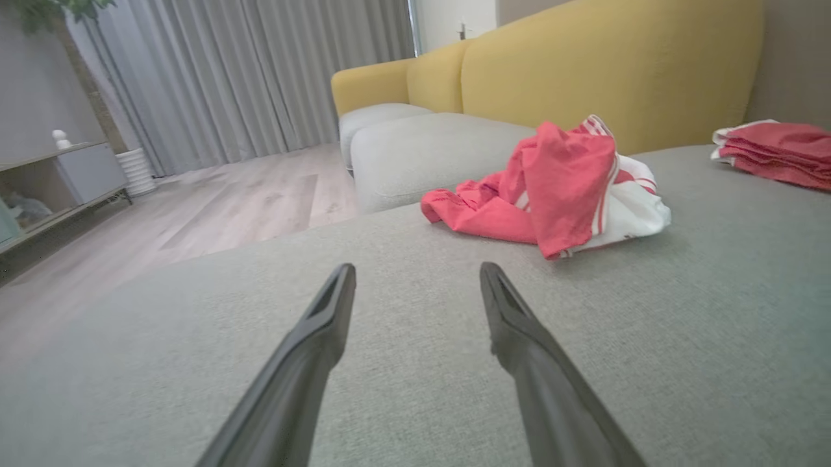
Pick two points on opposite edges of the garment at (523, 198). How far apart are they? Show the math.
Real size ~ 23.5 cm
Opposite edges: (431, 222), (646, 166)
Size in pixels = sqrt((646 - 431)**2 + (222 - 166)**2) = 222 px
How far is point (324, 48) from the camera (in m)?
3.078
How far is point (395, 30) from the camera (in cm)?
314.4
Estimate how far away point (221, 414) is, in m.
0.191
